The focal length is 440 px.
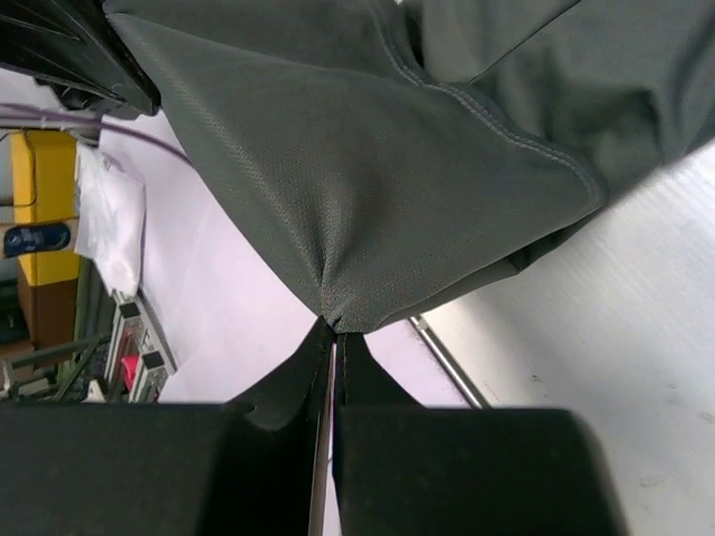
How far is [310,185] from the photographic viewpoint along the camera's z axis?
0.489 ft

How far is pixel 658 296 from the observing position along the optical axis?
0.222 meters

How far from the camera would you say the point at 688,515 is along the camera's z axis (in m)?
0.232

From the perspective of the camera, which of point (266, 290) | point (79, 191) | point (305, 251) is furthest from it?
point (79, 191)

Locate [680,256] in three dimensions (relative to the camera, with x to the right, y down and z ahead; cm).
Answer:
(15.8, -0.9, 21.2)

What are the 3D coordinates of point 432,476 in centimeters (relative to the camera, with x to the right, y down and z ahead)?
(0.5, 1.4, 3.0)

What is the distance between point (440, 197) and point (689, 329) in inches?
5.97

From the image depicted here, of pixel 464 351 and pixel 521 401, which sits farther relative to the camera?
pixel 464 351

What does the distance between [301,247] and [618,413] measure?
0.216m

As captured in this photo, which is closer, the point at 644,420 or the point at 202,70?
the point at 202,70

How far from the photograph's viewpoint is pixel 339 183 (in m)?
0.152

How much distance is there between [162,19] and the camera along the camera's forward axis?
0.589 ft

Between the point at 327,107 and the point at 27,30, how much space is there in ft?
0.419

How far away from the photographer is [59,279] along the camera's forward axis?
3.197 meters

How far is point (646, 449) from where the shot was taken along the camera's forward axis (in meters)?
0.239

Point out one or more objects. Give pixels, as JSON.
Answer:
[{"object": "yellow post", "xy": [45, 213]}]

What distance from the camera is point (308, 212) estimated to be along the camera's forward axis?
14.5 centimetres

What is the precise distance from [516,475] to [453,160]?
17.2 cm
